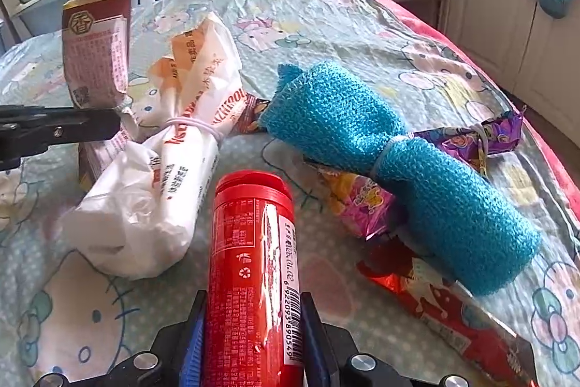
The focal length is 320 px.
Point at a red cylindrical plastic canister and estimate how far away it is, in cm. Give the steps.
Location: (254, 287)
Edges: (207, 289), (299, 289)
Span in pixels = 299 - 207 = 92 px
Actual span ≈ 3.2 cm
Distance from the camera = focal length · actual span / span in pixels = 320 · 3.2 / 92 = 11.1 cm
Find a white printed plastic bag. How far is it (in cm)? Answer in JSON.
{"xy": [162, 172], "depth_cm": 13.2}
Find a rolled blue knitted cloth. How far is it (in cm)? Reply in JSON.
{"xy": [401, 172], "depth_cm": 12.8}
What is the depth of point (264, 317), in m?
0.097
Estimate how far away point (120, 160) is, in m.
0.138
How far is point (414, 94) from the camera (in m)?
0.211
